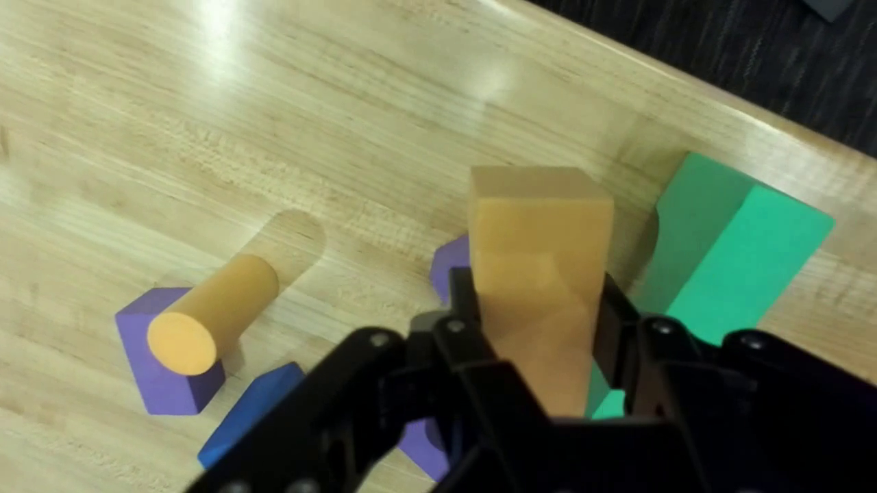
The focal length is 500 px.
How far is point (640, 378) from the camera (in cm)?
12.3
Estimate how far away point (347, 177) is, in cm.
29.8
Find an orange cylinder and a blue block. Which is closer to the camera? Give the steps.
Orange cylinder: pixel (196, 329), depth ≈ 25.7 cm
Blue block: pixel (272, 384), depth ≈ 33.2 cm
Compare the depths: 25.7 < 33.2
Answer: orange cylinder
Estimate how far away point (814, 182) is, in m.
0.265
